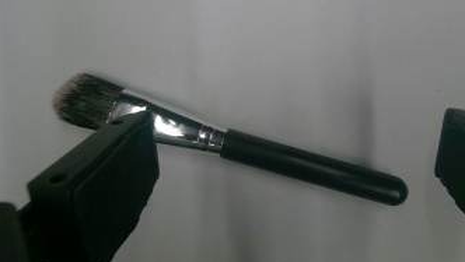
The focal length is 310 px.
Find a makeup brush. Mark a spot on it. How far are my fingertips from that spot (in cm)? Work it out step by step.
Where the fingertips would meet: at (293, 118), depth ≈ 11.2 cm
Makeup brush: at (91, 104), depth ≈ 12.5 cm
Forward = object depth − fingertip depth = 12.5 − 11.2 = 1.3 cm
Right of the fingertips ≈ -8.2 cm
Down from the fingertips ≈ -0.5 cm
Total distance = √(forward² + right² + down²) = √(1.3² + (-8.2)² + (-0.5)²) = 8.3 cm
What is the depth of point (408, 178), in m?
0.128
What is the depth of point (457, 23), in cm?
12.5
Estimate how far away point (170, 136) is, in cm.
12.3
